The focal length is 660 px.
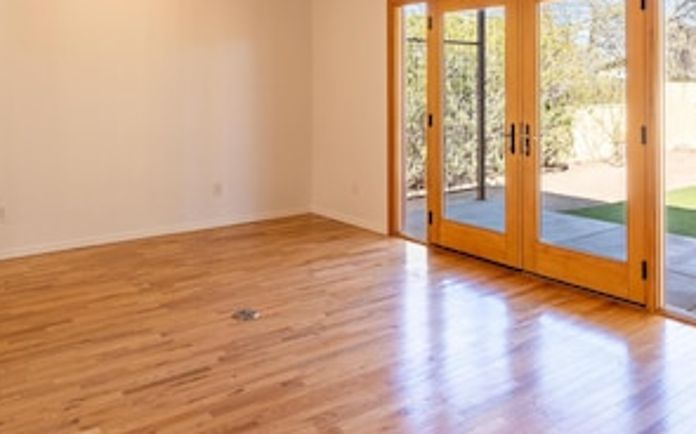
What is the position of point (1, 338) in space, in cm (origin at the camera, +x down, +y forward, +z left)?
(66, 386, 193)

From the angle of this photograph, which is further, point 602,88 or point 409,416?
point 602,88

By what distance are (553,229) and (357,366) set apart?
84.6 inches

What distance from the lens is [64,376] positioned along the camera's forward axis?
11.1 feet

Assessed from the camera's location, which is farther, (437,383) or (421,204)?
(421,204)

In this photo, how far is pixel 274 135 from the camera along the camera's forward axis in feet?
22.5

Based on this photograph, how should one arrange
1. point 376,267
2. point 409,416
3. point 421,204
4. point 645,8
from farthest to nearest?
point 421,204 → point 376,267 → point 645,8 → point 409,416

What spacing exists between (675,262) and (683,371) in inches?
86.7

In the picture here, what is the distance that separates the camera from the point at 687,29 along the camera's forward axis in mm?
3949

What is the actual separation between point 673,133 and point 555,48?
39.4 inches

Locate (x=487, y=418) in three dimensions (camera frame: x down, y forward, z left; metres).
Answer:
(0.84, 2.92, -0.60)

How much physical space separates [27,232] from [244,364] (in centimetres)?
306

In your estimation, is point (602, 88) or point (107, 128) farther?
point (107, 128)

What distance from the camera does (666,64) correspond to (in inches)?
157

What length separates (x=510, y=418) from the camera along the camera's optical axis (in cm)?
292

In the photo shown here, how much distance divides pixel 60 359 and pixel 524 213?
10.6 feet

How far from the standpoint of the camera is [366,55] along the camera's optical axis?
20.5 ft

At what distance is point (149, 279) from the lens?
16.1 ft

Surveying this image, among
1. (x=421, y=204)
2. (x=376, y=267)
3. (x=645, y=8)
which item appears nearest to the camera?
(x=645, y=8)

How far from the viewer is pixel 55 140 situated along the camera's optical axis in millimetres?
5609

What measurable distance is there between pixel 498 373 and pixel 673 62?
2.28m

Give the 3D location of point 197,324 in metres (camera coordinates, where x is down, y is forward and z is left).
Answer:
(0.61, 4.03, 0.88)

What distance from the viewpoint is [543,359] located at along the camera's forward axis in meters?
3.51
